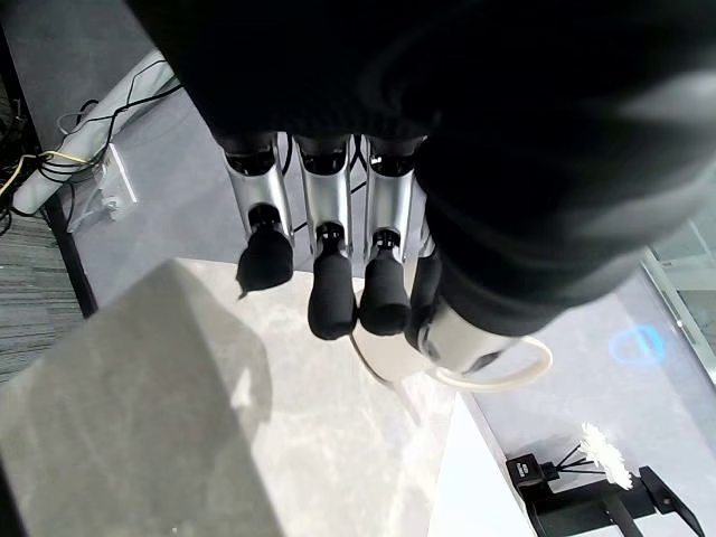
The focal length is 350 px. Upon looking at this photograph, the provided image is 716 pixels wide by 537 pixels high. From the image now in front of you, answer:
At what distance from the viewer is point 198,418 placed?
142 mm

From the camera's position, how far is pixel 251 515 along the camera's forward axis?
0.13m

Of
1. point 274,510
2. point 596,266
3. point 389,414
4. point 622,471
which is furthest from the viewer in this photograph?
point 622,471

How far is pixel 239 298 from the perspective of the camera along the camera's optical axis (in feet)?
0.58

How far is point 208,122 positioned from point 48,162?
3.189ft

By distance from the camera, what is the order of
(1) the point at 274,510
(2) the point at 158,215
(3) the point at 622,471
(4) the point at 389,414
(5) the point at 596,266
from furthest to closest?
(2) the point at 158,215 > (3) the point at 622,471 > (4) the point at 389,414 > (1) the point at 274,510 > (5) the point at 596,266

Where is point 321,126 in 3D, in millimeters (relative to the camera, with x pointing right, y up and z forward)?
(-10, 35, 77)

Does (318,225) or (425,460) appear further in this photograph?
(425,460)

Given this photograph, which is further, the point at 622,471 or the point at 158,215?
the point at 158,215

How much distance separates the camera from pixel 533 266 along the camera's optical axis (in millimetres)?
68

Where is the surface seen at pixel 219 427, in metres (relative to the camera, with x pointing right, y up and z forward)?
(-0.058, -0.055, 0.140)

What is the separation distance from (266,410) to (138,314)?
0.07 m

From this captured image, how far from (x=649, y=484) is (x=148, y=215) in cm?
102.4

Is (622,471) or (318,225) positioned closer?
(318,225)

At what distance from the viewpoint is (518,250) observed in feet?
0.21

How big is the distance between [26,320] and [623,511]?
1.15 meters

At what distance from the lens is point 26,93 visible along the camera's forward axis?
886 millimetres

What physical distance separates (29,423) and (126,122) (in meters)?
0.82

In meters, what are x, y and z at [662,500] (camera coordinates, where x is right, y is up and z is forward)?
(0.386, -0.275, 0.454)

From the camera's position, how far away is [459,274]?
8.4 cm

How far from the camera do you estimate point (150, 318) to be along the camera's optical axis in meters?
0.15

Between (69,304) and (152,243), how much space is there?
289mm

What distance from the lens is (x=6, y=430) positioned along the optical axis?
164 millimetres
